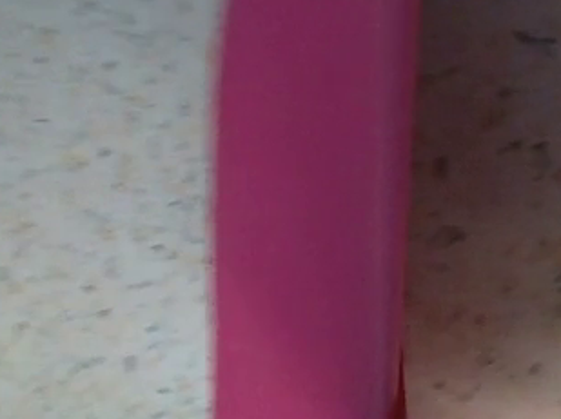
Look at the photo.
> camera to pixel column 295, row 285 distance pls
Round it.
About 6 in
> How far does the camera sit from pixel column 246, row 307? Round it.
About 6 in
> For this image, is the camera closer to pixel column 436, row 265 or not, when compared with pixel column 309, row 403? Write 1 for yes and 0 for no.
1
